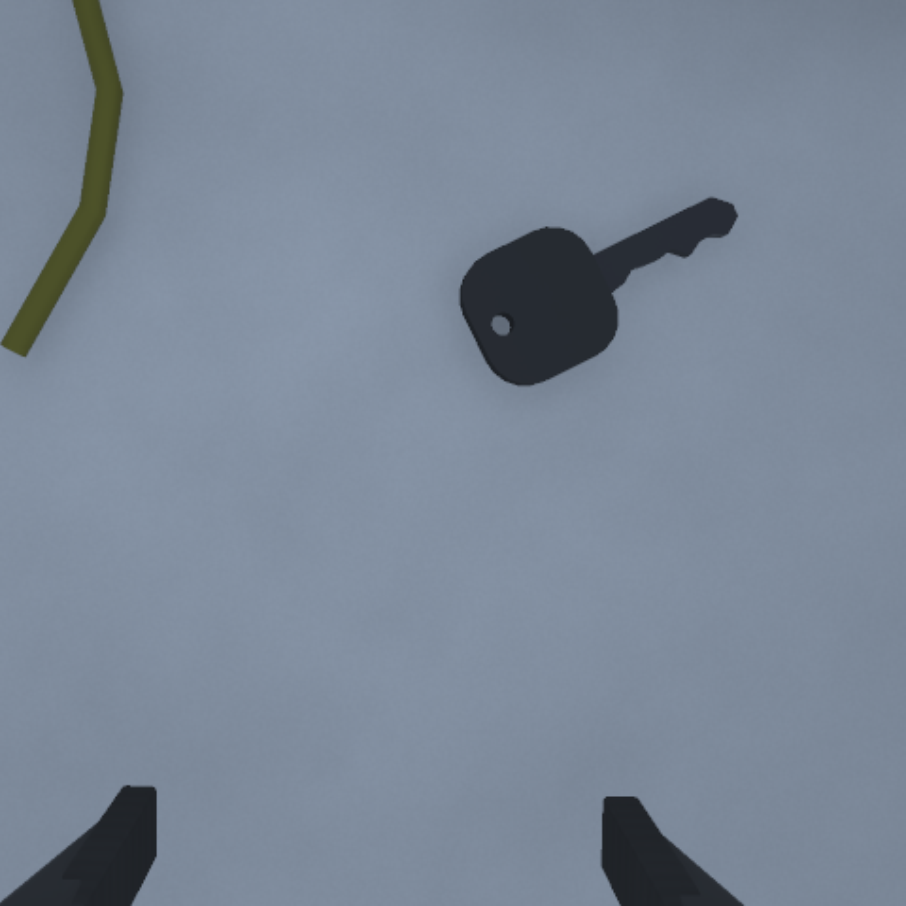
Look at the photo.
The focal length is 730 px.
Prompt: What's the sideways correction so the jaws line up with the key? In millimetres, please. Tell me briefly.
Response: 34 mm to the right, more or less.

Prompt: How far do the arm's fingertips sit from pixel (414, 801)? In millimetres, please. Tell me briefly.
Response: The fingertips are 17 mm from pixel (414, 801).

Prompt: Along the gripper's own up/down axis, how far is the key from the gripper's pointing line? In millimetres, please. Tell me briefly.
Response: That's 87 mm up, gripper frame.

